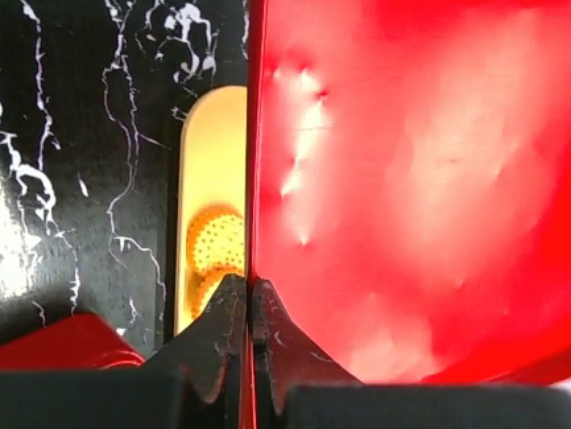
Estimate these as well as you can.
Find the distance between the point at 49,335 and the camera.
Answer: 278 millimeters from the camera.
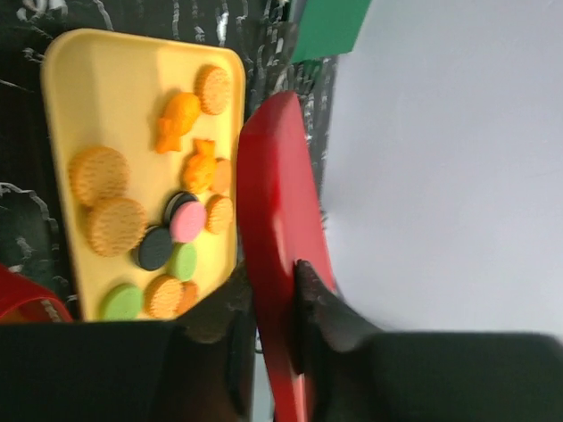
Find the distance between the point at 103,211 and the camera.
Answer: 259 millimeters from the camera.
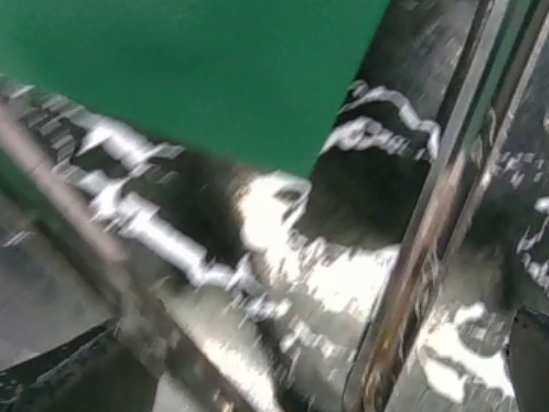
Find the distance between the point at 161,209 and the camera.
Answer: 151 millimeters from the camera.
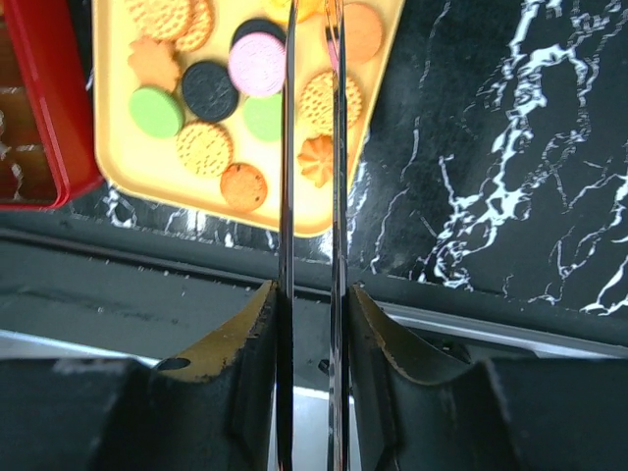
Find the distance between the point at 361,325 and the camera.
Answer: 103 millimeters from the camera.
